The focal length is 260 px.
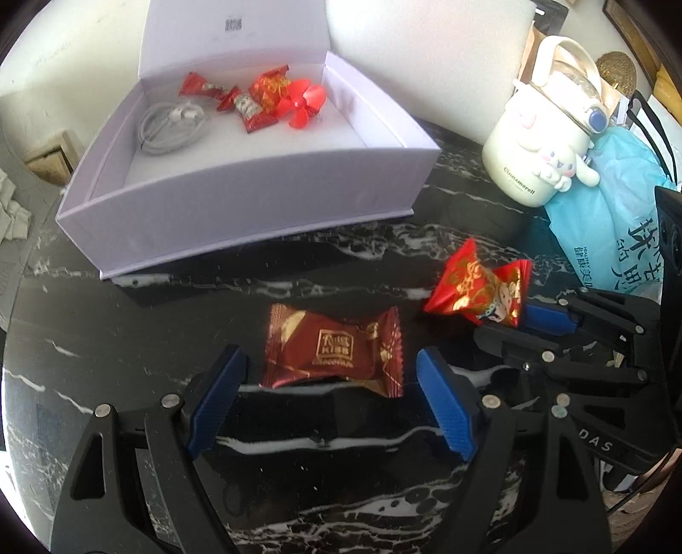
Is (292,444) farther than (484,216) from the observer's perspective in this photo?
No

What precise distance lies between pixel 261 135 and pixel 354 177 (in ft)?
0.399

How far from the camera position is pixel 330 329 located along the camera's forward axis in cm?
12.3

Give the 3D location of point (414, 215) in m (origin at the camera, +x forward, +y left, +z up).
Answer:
(0.183, -0.061, 0.043)

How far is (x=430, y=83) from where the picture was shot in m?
0.223

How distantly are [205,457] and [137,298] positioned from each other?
0.096 meters

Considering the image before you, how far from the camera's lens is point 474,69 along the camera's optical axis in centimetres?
19.3

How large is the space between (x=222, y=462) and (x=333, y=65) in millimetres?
349

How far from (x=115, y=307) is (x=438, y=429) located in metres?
0.197

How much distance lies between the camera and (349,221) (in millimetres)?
167

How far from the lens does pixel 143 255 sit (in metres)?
0.125

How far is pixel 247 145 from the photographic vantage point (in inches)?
7.55

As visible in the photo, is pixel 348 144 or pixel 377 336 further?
pixel 348 144

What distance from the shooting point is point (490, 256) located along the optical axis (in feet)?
0.581

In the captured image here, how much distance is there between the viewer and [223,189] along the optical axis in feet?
0.364

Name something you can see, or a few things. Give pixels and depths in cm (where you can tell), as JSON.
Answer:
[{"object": "blue plastic bag", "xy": [614, 230]}, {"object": "coiled white cable", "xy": [171, 128]}, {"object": "red fan", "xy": [305, 105], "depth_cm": 19.8}, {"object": "cream Cinnamoroll bottle", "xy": [537, 149], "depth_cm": 15.2}, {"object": "black marble table", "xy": [299, 490], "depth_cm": 9.0}, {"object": "dark red chocolate candy", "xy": [333, 350], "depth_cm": 11.5}]

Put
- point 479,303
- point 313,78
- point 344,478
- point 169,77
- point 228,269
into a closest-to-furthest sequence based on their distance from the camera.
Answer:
1. point 344,478
2. point 479,303
3. point 228,269
4. point 169,77
5. point 313,78

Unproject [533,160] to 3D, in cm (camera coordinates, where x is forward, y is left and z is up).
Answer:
(16.3, -17.6, 9.9)
